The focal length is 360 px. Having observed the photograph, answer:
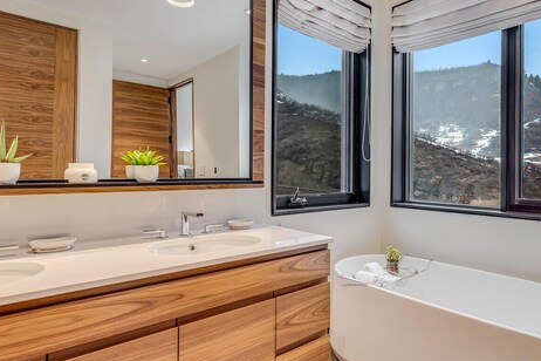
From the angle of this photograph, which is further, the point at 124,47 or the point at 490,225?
the point at 490,225

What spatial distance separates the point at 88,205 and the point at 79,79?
1.67ft

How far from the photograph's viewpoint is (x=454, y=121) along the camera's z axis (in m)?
2.48

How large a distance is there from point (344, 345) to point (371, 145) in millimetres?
1478

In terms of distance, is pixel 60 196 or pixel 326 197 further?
pixel 326 197

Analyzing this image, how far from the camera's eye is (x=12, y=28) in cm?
142

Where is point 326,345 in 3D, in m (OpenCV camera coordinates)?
(0.26, 0.77, 1.62)

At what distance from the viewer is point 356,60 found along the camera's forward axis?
2773mm

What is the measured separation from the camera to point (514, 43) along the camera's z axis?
2104mm

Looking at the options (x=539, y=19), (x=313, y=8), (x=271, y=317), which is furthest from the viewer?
(x=313, y=8)

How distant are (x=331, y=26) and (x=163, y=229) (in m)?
1.72

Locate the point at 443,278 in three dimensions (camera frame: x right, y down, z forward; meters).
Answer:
(1.12, 0.63, 2.18)

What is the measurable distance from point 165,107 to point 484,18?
6.41 ft

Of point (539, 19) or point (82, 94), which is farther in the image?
point (539, 19)

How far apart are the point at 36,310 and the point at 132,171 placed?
0.76 meters

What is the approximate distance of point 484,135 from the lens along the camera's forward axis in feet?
7.55

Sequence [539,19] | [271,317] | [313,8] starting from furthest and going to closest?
[313,8], [539,19], [271,317]

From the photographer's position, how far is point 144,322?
3.71 ft

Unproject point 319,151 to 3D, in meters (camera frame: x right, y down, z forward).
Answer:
(0.36, -0.21, 2.60)

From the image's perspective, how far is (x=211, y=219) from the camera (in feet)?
6.31

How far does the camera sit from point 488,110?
2.28 meters

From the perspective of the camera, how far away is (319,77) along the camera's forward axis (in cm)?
260

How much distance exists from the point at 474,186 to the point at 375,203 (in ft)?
2.39
